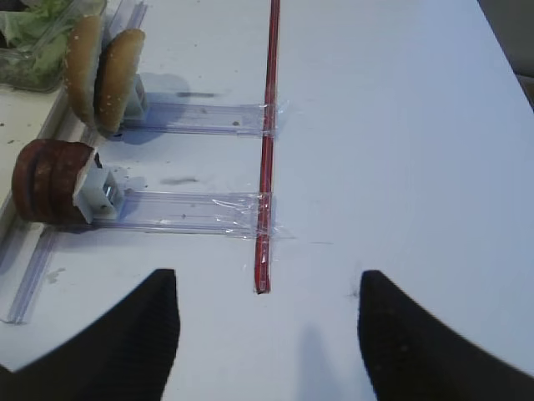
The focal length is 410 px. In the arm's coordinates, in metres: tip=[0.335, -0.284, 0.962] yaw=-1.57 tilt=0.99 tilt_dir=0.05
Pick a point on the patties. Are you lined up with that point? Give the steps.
Patties: at (50, 181)
Where the gripper would land if lowered straight down: (281, 383)
Gap right in the image: about -0.136 m
Gap up in the image: about 0.102 m
Image right, in the arm's axes = (cos(yaw), sin(yaw)) = (cos(-1.57), sin(-1.57)) = (0.001, -1.000)
Image up, in the arm's axes = (-sin(yaw), cos(yaw)) = (1.000, 0.001)
Move = gap right * image right + gap up * image up = -0.136 * (0.001, -1.000) + 0.102 * (1.000, 0.001) = (0.102, 0.136) m
Target = tip + move = (0.335, -0.284) + (0.102, 0.136) = (0.437, -0.148) m
Length of the move = sqrt(0.102^2 + 0.136^2) = 0.170 m
Lined up (within 0.02 m)? 0.170 >= 0.02, so no
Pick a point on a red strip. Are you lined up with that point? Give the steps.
Red strip: at (269, 142)
Where the gripper would land if lowered straight down: (281, 383)
Gap right in the image: about -0.008 m
Gap up in the image: about 0.180 m
Image right, in the arm's axes = (cos(yaw), sin(yaw)) = (cos(-1.57), sin(-1.57)) = (0.001, -1.000)
Image up, in the arm's axes = (-sin(yaw), cos(yaw)) = (1.000, 0.001)
Move = gap right * image right + gap up * image up = -0.008 * (0.001, -1.000) + 0.180 * (1.000, 0.001) = (0.180, 0.008) m
Target = tip + move = (0.335, -0.284) + (0.180, 0.008) = (0.515, -0.276) m
Length of the move = sqrt(0.180^2 + 0.008^2) = 0.180 m
Lined up (within 0.02 m)? 0.180 >= 0.02, so no
